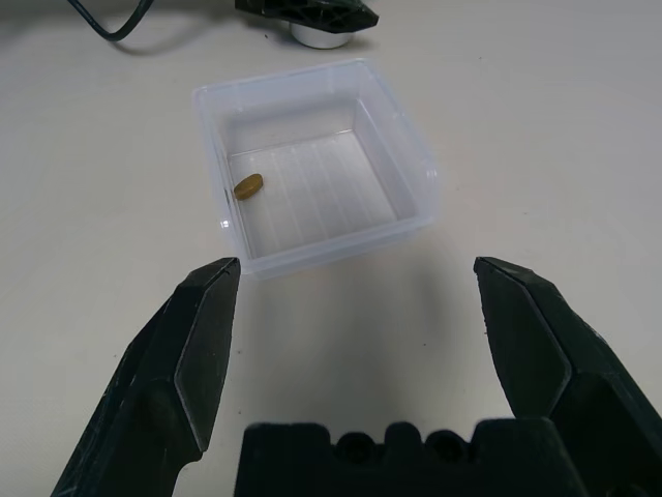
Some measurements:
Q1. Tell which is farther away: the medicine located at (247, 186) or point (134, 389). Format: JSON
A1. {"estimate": "medicine located at (247, 186)"}

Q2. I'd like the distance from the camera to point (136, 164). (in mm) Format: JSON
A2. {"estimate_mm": 245}

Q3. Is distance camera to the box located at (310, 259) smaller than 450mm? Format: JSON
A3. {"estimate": true}

